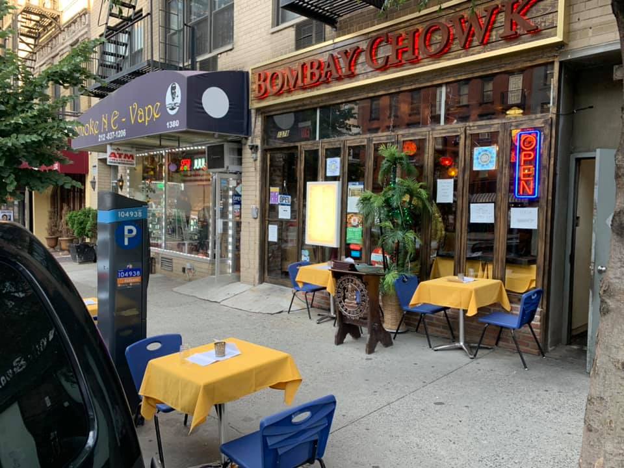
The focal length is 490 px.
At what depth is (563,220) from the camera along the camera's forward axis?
621 cm

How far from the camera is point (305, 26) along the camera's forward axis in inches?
352

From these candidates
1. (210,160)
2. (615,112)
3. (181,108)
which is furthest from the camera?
(210,160)

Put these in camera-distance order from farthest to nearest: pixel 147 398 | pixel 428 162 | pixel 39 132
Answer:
pixel 428 162, pixel 39 132, pixel 147 398

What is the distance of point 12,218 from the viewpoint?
53.2 feet

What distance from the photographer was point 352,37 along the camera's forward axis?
7695mm

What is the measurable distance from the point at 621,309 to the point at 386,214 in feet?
15.7

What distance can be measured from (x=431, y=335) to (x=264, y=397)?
3.01 m

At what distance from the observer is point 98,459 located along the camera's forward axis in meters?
1.38

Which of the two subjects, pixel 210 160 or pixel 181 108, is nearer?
pixel 181 108

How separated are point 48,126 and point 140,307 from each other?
1874 mm

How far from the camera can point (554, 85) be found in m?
5.81

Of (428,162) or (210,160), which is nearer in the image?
(428,162)

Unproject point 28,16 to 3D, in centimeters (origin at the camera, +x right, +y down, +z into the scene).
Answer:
(-1104, -848, 1912)

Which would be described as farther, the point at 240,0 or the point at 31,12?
the point at 31,12

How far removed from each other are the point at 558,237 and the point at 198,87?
639cm

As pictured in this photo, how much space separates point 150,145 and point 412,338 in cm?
891

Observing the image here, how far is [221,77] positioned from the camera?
9367mm

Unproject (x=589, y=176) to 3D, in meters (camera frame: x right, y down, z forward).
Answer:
(3.68, -0.76, 6.50)

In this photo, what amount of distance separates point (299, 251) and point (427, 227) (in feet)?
9.55

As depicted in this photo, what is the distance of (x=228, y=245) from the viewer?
10.9 m

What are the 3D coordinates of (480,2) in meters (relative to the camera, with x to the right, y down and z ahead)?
(2.11, -2.91, 6.16)

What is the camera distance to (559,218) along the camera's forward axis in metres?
6.13
